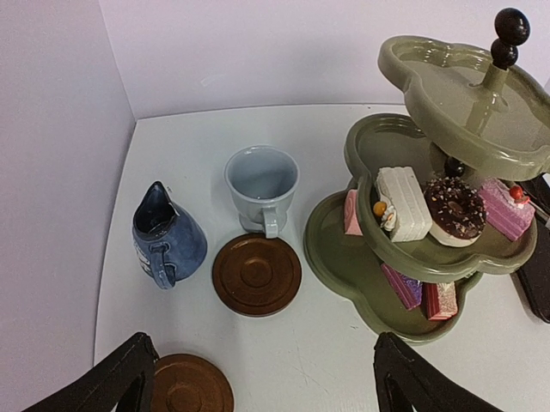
**Question:** What's the distance between the gripper's fingertips and the dark round knob at (455, 167) (centimetres)?
**Answer:** About 25.7 cm

**Question:** The brown saucer at (256, 272) — how far ahead of the fingertips along the approach axis (centimetres)?
**Answer:** About 21.9 cm

**Question:** Which way should I jog the tool to line it up with the brown saucer at (256, 272), left or right?
**Answer:** Left

